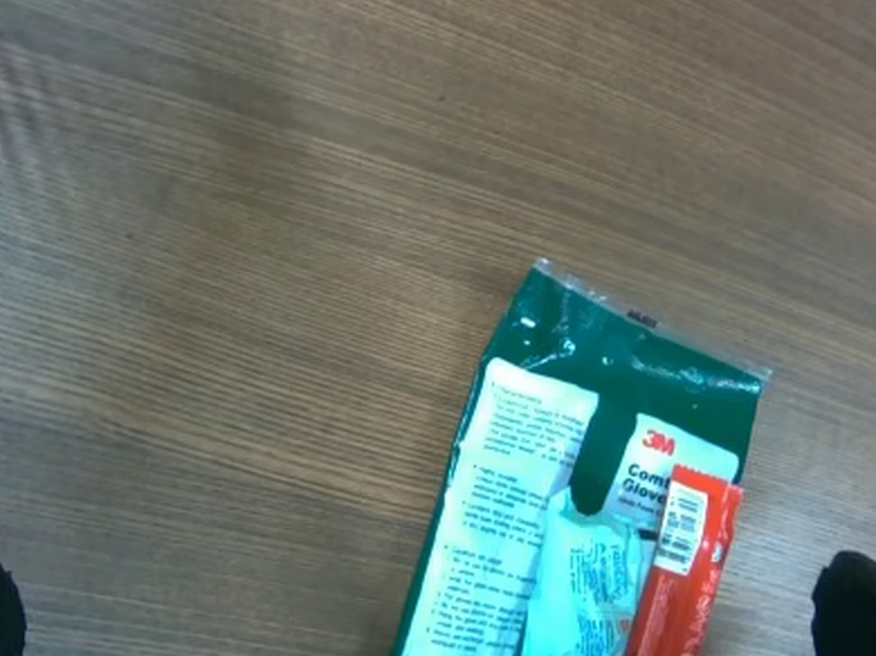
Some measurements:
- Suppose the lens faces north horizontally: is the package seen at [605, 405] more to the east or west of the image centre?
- east
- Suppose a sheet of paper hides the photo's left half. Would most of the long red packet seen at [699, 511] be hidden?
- no
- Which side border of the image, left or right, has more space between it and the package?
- left
